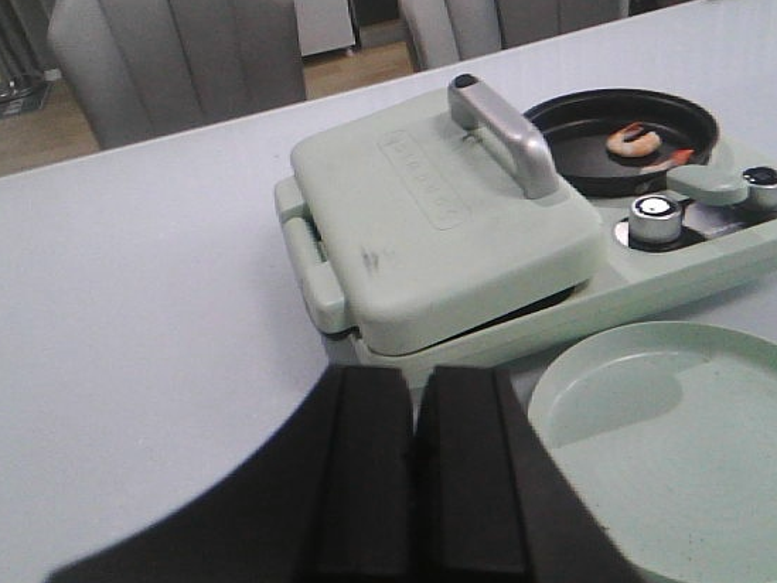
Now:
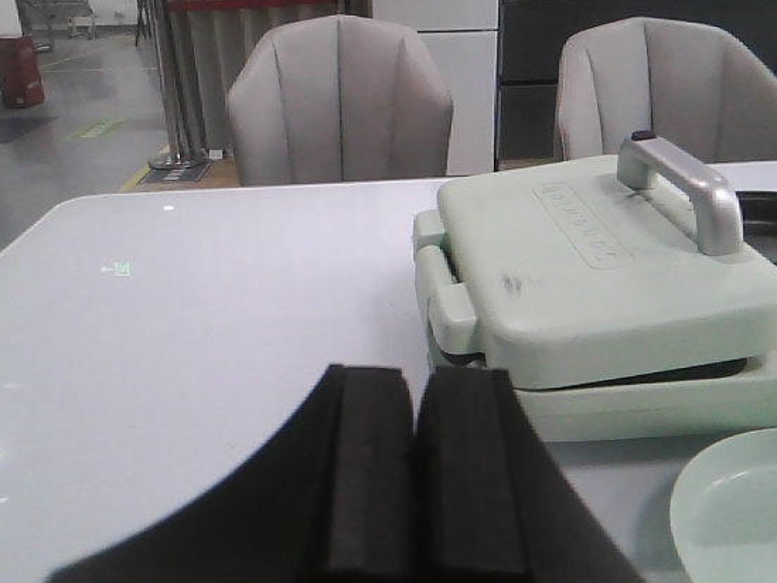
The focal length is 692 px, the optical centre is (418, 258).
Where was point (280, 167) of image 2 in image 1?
[128, 99]
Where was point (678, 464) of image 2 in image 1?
[533, 377]
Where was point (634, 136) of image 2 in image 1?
[457, 83]
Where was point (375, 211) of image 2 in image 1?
[237, 159]
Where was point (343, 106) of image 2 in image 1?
[178, 21]
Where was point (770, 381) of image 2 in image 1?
[595, 298]
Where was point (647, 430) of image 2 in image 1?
[505, 358]
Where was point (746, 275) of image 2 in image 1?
[563, 215]
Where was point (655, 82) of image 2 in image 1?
out of view
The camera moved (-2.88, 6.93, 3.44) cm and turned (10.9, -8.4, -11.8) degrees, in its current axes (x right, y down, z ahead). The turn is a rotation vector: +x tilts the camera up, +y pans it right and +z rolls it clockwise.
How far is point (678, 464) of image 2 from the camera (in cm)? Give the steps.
Match in image 1: (533, 377)
Lens distortion: small
Without the rotation = (533, 377) rotated by (-10.9, 8.4, 11.8) degrees = (606, 560)
Disparity in y = 560 - 464 = 96 px
Pixels from centre = 560 - 258 = 302 px
Depth = (focal length * move down - pixels from centre * move ahead) / disparity = (692 * 6.93 - 302 * 3.44) / 96 = (4795.56 - 1038.88) / 96 = 3756.68 / 96 = 39.1 cm
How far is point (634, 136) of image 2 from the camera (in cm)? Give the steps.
Match in image 1: (457, 83)
Lens distortion: small
Without the rotation = (457, 83) rotated by (-10.9, 8.4, 11.8) degrees = (579, 237)
Disparity in y = 237 - 136 = 101 px
Pixels from centre = 237 - 258 = -21 px
Depth = (focal length * move down - pixels from centre * move ahead) / disparity = (692 * 6.93 - (-21) * 3.44) / 101 = (4795.56 - (-72.24)) / 101 = 4867.8 / 101 = 48.2 cm
